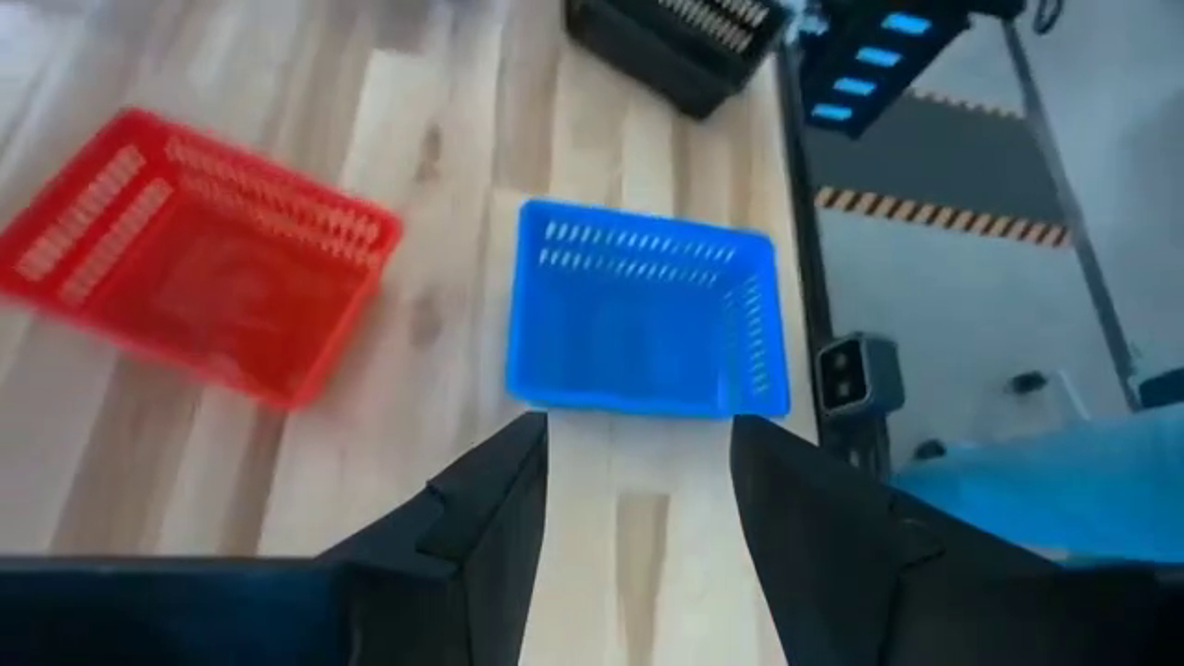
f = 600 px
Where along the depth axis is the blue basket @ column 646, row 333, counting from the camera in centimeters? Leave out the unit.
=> 39.1
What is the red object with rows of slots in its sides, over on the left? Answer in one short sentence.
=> It is a red plastic basket.
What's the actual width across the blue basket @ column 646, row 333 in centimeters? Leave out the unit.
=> 15.6
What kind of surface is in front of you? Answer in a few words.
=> A light wooden tabletop
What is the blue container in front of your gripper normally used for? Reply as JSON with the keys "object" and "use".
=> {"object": "blue plastic basket", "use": "holding and organizing small items"}
